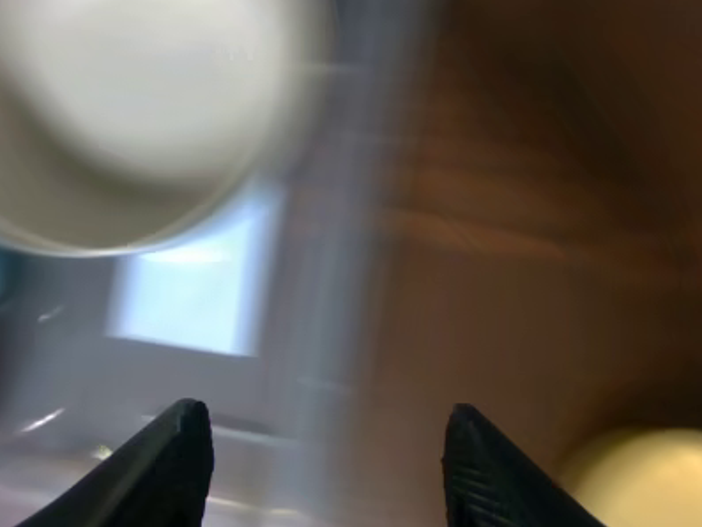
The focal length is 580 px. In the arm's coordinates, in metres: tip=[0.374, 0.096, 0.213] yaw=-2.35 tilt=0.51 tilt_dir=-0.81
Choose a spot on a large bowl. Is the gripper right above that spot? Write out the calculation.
Large bowl: pixel (91, 55)
Going straight down, the gripper lands at: (316, 333)
Error right in the image: about -0.116 m
Error up in the image: about 0.143 m
Image right, in the arm's axes = (cos(yaw), sin(yaw)) = (cos(-2.35), sin(-2.35)) = (-0.703, -0.711)
Image up, in the arm's axes = (-sin(yaw), cos(yaw)) = (0.711, -0.703)
Move = error right * image right + error up * image up = -0.116 * (-0.703, -0.711) + 0.143 * (0.711, -0.703) = (0.183, -0.018) m
Target = tip + move = (0.374, 0.096) + (0.183, -0.018) = (0.557, 0.078) m
Distance to move = sqrt(0.183^2 + (-0.018)^2) = 0.184 m
Lined up (within 0.02 m)? 0.184 >= 0.02, so no
